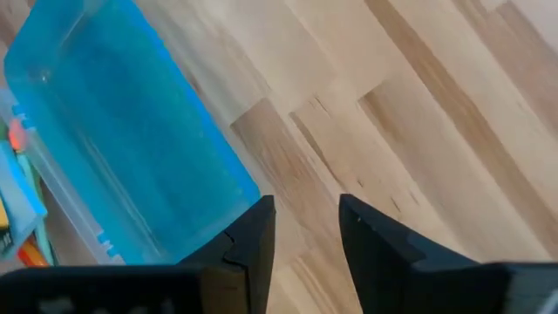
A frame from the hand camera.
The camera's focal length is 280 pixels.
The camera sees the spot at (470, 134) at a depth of 19.8 centimeters.
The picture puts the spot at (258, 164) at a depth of 22.9 centimeters.
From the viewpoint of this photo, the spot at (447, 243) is 20.7 centimeters away.
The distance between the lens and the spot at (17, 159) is 23.7 centimeters.
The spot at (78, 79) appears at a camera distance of 24.7 centimeters.
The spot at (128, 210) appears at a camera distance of 25.3 centimeters.
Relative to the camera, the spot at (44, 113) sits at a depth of 24.5 centimeters.
